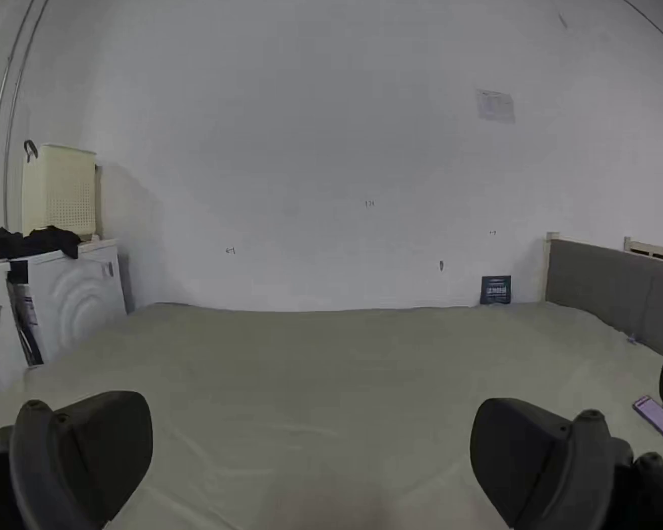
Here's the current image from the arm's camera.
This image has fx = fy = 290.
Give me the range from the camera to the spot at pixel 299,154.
About 119.7 centimetres.
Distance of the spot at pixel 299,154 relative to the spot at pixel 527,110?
About 121.3 centimetres.
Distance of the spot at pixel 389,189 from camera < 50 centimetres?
No.
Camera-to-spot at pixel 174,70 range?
About 111.9 centimetres.
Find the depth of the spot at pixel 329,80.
About 113.6 centimetres.
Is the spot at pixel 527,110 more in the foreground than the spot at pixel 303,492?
No.
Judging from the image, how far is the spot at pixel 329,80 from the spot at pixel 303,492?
About 143.5 centimetres.
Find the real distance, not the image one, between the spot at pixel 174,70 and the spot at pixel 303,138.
About 83.3 centimetres.
